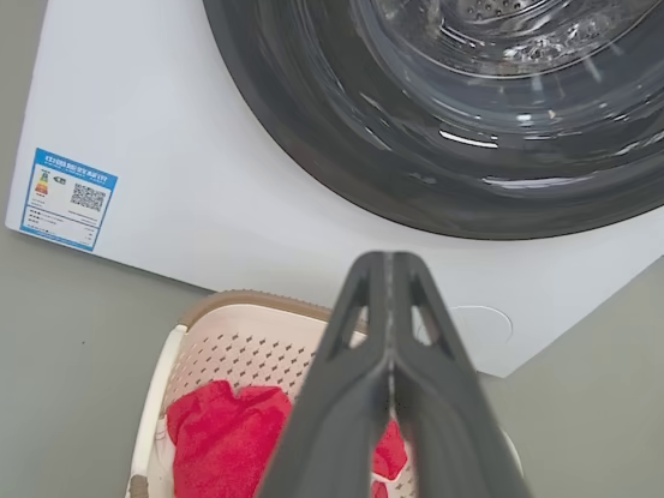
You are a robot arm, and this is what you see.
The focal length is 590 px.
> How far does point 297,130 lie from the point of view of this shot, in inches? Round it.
19 inches.
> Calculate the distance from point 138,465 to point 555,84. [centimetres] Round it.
45 centimetres.
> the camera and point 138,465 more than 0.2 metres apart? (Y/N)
Y.
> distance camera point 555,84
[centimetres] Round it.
51 centimetres.
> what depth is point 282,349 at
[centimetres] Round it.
58 centimetres.
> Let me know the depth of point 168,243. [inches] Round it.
24 inches.
